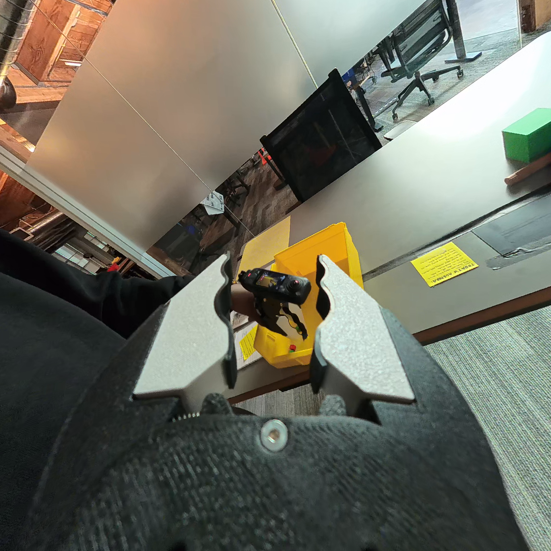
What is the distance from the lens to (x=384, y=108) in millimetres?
3071

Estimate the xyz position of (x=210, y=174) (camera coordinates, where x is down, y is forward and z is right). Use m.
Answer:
(-0.712, 1.633, -0.457)

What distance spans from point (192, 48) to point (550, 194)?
5.346 feet

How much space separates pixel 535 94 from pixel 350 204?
0.464 meters

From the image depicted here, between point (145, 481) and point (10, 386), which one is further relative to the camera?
point (10, 386)

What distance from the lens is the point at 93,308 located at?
401 millimetres

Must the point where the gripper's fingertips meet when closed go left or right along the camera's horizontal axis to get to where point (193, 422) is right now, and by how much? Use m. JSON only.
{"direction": "left", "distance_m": 0.018}

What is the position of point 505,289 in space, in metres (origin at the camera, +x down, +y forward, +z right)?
(0.020, 0.339, 0.337)

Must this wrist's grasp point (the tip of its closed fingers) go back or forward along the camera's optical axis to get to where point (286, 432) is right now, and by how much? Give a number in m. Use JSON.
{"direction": "back", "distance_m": 0.102}

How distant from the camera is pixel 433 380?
0.065 meters

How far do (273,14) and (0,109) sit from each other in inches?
139.33

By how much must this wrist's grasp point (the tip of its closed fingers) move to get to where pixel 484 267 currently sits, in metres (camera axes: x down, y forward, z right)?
(0.002, 0.223, 0.339)

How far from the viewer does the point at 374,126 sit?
2893 mm

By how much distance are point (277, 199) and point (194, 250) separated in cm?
159.4

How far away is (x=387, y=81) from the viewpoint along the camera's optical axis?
3710mm

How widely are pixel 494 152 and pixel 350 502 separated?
0.740 metres

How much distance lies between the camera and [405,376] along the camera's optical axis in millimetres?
66

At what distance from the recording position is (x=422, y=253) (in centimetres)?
47.0

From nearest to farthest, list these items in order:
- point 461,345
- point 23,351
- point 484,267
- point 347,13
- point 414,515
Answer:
point 414,515
point 23,351
point 484,267
point 461,345
point 347,13

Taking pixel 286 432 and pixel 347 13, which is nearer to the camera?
pixel 286 432

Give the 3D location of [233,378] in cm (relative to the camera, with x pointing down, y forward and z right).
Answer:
(3.4, 7.8, -1.4)

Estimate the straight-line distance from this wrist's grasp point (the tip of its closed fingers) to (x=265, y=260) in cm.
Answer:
74.6

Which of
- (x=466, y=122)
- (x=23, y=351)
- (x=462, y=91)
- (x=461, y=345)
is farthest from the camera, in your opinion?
(x=461, y=345)

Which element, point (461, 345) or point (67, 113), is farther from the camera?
point (67, 113)

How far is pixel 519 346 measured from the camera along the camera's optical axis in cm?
84.3

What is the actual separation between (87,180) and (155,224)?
0.519 metres

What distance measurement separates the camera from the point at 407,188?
62.6cm
